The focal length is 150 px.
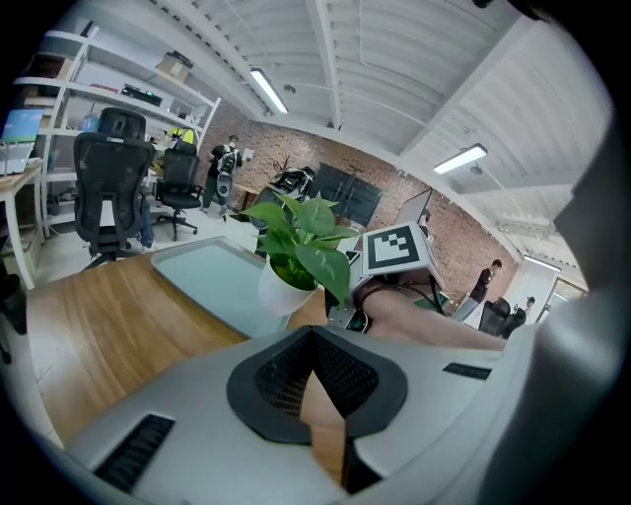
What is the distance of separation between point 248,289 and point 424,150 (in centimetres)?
365.5

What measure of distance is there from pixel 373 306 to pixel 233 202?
4.131m

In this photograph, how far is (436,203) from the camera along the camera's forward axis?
8.842ft

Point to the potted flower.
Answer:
(288, 286)

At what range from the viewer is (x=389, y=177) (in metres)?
2.817

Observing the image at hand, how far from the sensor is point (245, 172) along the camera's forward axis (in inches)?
132.05

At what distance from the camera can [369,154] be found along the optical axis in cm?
280.3

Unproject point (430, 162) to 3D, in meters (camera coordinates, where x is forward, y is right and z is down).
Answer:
(2.486, 2.587, -1.892)

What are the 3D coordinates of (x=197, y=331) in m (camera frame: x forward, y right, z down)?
(0.189, -0.188, 0.138)

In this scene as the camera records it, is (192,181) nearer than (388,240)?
No

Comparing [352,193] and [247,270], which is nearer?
[247,270]

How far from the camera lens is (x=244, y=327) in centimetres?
23.4

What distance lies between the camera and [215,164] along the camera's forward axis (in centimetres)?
240.7

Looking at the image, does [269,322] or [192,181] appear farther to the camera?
[192,181]

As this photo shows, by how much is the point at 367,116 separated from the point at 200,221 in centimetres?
356.9

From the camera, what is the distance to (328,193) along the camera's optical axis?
2.402 meters

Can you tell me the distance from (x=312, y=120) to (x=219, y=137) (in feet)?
8.963

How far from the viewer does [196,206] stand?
1530mm
